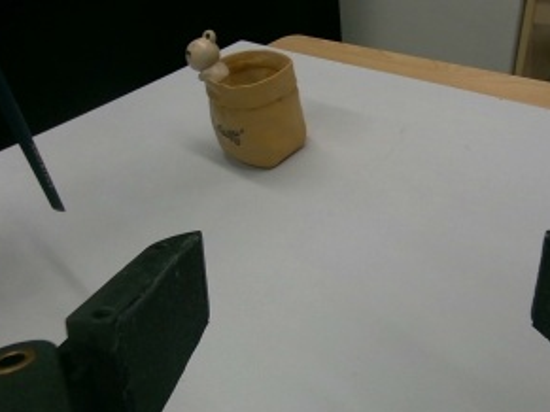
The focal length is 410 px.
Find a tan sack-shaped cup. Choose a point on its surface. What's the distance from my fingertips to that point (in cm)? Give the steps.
Where the fingertips would meet: at (365, 258), depth ≈ 11.2 cm
Tan sack-shaped cup: at (252, 89), depth ≈ 30.5 cm
Ahead = object depth − fingertip depth = 30.5 − 11.2 = 19.3 cm
Right of the fingertips ≈ -6.9 cm
Down from the fingertips ≈ -11.1 cm
Total distance = √(ahead² + right² + down²) = √(19.3² + (-6.9)² + (-11.1)²) = 23.3 cm
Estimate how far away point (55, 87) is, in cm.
83.3
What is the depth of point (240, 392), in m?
0.209
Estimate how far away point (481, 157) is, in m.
0.328
